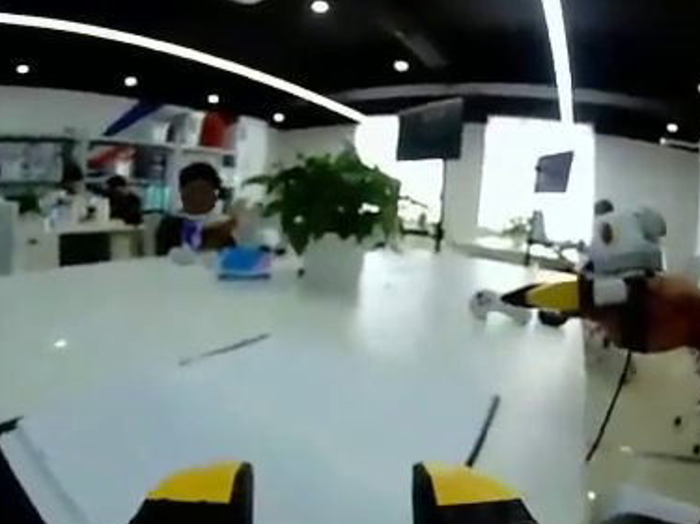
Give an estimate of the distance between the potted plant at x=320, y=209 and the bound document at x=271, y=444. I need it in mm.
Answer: The distance is about 595 mm.
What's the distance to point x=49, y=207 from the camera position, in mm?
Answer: It's 2453 mm away.
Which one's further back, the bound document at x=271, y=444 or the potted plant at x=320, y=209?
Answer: I'd go with the potted plant.
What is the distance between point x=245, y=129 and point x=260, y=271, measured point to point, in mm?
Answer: About 5744 mm, straight-line.
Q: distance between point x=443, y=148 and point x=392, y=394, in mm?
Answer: Best guess: 1976 mm.
